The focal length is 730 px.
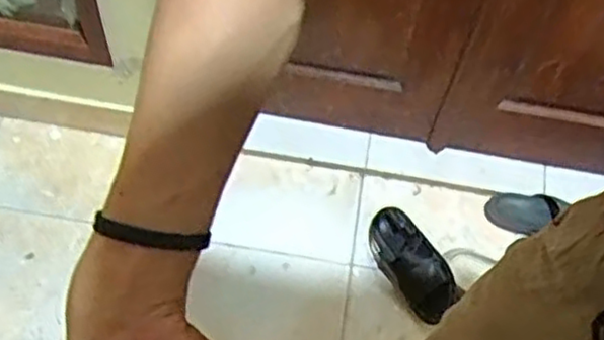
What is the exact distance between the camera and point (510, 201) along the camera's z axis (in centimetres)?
164.1

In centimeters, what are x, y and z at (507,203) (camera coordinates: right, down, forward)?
(46.1, 7.6, 163.3)

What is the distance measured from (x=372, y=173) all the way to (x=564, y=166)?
0.442 metres

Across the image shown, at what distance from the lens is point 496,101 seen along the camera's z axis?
5.000ft

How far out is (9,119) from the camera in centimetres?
169.6

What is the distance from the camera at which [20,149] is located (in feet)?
5.488

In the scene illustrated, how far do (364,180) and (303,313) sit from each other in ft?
1.124

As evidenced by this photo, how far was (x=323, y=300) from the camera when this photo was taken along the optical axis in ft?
4.947

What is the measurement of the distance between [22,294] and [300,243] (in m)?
0.566

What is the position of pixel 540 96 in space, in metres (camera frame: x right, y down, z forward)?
(0.487, -0.150, 1.491)

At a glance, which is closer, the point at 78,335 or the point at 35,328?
the point at 78,335

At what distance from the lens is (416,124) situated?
1.676 m

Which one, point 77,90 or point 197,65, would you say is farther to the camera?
point 77,90

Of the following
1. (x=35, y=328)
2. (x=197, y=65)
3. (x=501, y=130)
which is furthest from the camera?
(x=501, y=130)

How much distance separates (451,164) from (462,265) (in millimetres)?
259

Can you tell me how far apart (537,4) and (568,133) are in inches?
15.46

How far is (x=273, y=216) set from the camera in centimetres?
158.4

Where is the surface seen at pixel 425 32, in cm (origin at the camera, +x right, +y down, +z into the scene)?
(23.6, -26.3, 141.1)

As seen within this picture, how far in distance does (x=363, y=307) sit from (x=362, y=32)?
1.789ft

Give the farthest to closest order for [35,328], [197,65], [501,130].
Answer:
[501,130] → [35,328] → [197,65]

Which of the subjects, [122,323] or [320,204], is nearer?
[122,323]

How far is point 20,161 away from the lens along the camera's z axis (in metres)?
1.660

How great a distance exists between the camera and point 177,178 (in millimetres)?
400
